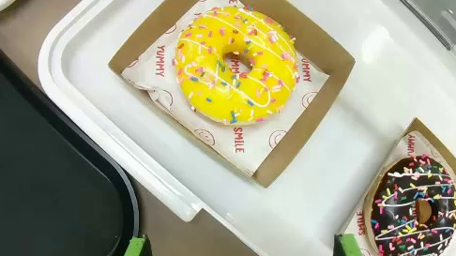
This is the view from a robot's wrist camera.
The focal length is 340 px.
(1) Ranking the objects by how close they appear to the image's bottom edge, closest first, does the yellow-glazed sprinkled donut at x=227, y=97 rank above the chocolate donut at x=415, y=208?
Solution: No.
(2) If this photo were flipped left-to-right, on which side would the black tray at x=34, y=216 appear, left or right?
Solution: Right.
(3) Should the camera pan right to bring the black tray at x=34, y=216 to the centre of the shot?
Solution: No.
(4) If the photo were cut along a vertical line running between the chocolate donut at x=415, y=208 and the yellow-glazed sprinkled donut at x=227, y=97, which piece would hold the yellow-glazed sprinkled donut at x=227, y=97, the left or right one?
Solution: Left.
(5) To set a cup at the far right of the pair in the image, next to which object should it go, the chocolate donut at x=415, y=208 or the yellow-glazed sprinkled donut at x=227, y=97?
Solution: The chocolate donut.
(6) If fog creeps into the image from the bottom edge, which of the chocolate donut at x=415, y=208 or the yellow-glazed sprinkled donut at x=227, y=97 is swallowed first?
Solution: The chocolate donut.
